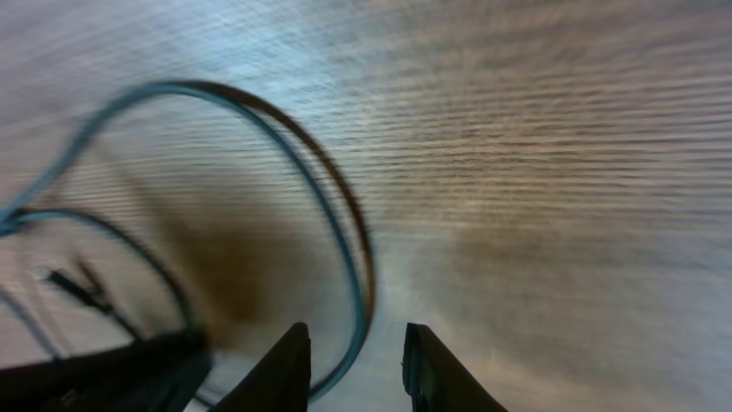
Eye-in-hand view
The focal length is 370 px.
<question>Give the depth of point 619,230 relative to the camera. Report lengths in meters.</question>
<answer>Depth: 0.087m.</answer>
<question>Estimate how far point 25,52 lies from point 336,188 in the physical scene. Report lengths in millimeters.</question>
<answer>Roughly 139mm.</answer>
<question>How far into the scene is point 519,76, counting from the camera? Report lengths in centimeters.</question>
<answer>It's about 8.3cm away.</answer>
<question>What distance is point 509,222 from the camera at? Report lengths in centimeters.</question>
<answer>It's about 9.7cm away.</answer>
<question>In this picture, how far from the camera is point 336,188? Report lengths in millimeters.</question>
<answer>I'd say 113mm.</answer>
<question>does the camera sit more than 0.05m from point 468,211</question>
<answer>Yes</answer>
